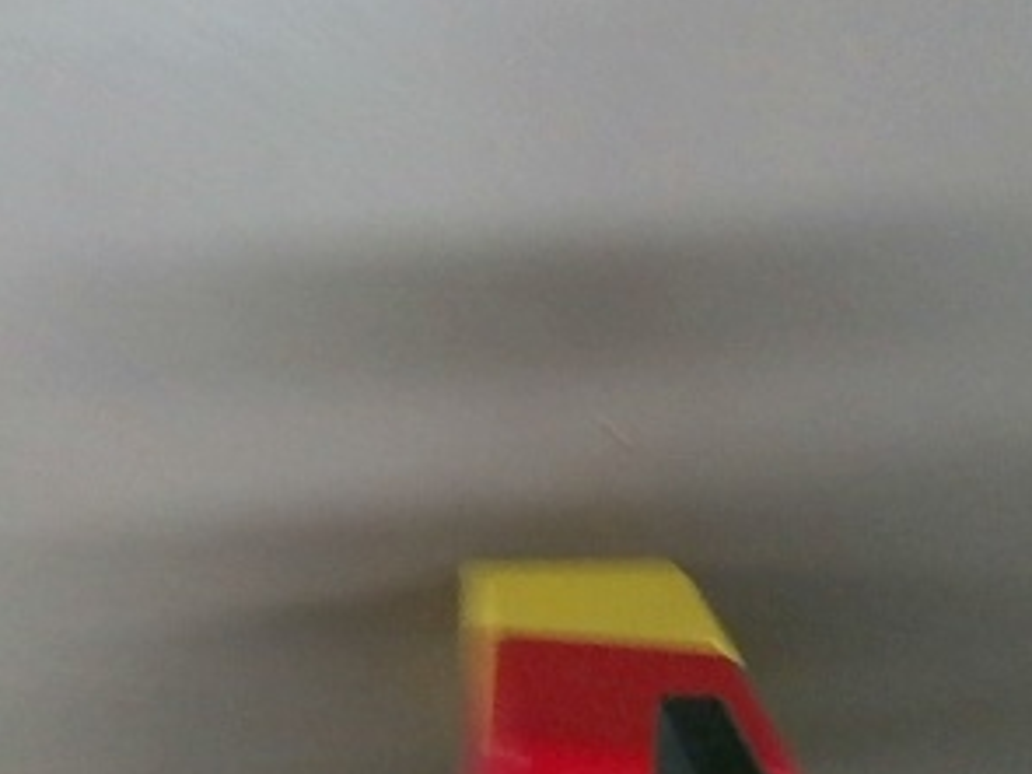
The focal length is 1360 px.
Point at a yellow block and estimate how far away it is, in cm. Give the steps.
Location: (617, 600)
Edges: (465, 591), (712, 613)
Span in pixels = √((712 - 465)² + (613 - 591)²) = 248 px
Real span ≈ 5.4 cm
Depth = focal length · real span / span in pixels = 1360 · 5.4 / 248 = 29.6 cm
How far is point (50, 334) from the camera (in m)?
0.31
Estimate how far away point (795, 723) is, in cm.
31.2
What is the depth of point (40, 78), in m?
0.30
